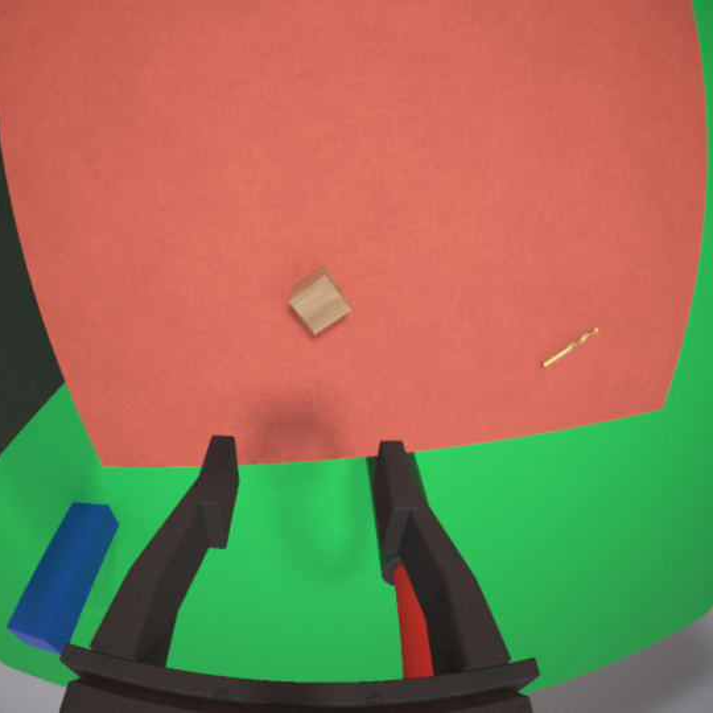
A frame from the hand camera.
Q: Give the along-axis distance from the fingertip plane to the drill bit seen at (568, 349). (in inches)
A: That'd be 8.1 inches.
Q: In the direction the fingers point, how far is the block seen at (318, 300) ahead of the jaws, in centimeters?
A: That'd be 17.8 centimeters.
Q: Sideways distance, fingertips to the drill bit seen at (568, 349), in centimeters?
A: Around 26.1 centimeters to the right.
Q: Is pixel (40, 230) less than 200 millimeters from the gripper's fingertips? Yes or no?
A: No
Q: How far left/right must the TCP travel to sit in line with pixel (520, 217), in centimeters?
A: Maybe 18.2 centimeters to the right.
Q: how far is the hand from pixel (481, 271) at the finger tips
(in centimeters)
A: It's 26.2 centimeters.
